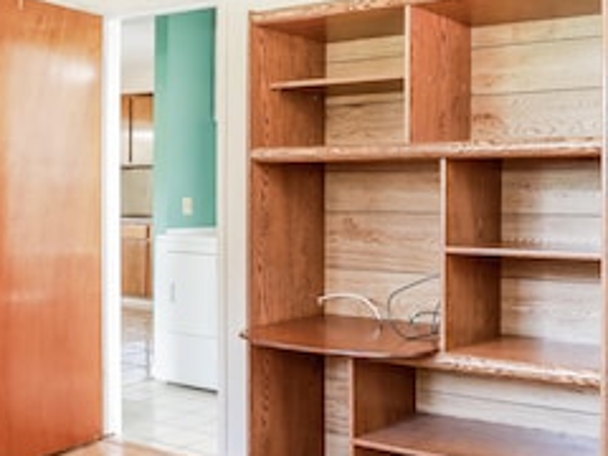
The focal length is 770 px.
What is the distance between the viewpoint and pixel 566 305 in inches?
97.7

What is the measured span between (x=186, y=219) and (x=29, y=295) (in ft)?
5.32

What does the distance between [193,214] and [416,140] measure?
3066 millimetres

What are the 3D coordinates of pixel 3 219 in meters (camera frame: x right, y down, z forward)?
(-1.26, -0.04, 3.74)

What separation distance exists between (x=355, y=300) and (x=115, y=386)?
1.74 meters

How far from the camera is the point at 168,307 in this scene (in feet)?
16.9

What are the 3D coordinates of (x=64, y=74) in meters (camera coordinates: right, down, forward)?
(-1.09, -0.73, 3.97)

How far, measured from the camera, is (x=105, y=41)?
417cm

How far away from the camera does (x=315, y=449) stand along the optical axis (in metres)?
3.19

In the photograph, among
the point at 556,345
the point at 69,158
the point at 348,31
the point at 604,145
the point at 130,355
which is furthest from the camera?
the point at 130,355

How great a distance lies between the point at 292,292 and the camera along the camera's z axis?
3.08 metres

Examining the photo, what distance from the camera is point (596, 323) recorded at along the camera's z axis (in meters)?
2.40

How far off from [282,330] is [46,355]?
151cm

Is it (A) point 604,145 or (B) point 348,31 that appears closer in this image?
(A) point 604,145

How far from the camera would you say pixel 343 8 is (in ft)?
8.67

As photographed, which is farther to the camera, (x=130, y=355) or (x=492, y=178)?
(x=130, y=355)

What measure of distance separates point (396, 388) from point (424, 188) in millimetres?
751

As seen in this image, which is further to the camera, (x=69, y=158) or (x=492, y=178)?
(x=69, y=158)

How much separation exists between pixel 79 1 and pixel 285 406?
7.94ft

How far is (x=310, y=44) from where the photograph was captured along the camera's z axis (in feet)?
10.2

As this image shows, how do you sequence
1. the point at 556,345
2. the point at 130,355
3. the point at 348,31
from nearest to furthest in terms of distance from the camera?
the point at 556,345, the point at 348,31, the point at 130,355

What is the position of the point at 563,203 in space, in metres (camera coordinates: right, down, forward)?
(0.88, -0.08, 2.48)

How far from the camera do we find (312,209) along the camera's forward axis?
3.14 metres
